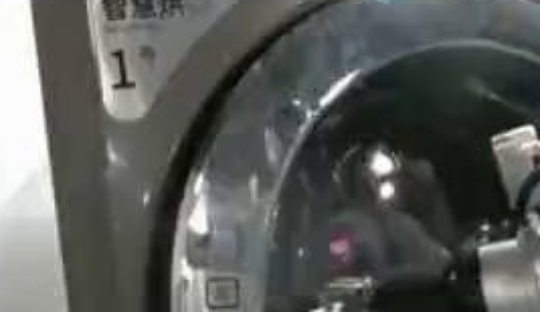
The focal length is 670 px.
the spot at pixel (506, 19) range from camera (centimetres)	61.1
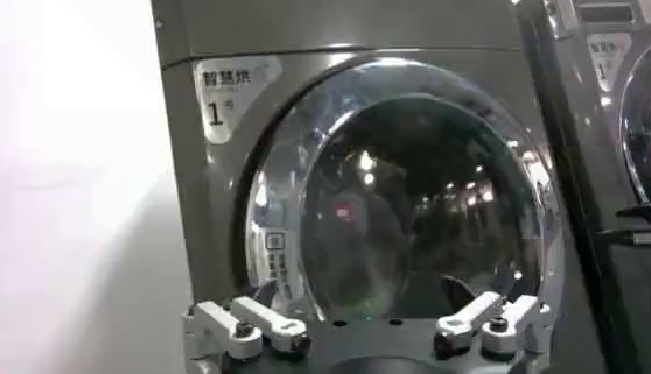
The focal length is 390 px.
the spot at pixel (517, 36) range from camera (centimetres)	73.3
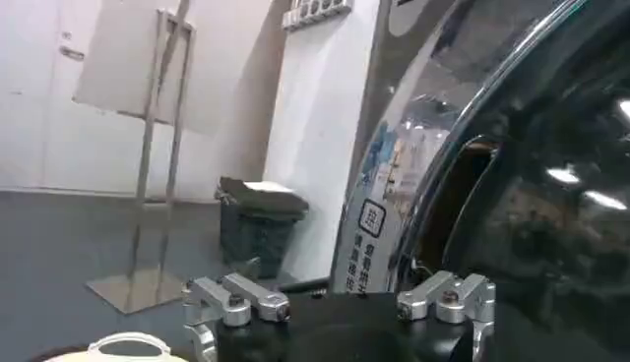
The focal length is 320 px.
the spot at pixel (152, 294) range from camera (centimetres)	125.5
